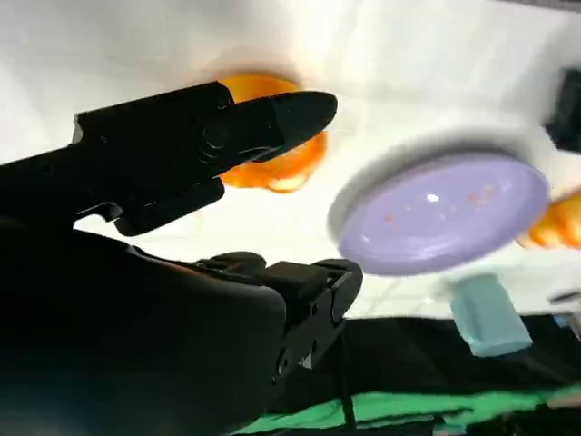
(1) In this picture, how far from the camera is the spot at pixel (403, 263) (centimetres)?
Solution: 42.1 cm.
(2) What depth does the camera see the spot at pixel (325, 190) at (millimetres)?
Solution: 317 mm.
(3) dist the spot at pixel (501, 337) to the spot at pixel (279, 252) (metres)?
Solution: 0.330 m.
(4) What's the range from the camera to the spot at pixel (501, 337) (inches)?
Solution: 18.7 in.
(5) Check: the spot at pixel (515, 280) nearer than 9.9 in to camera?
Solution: Nope.
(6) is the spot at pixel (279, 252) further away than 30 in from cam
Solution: Nope.
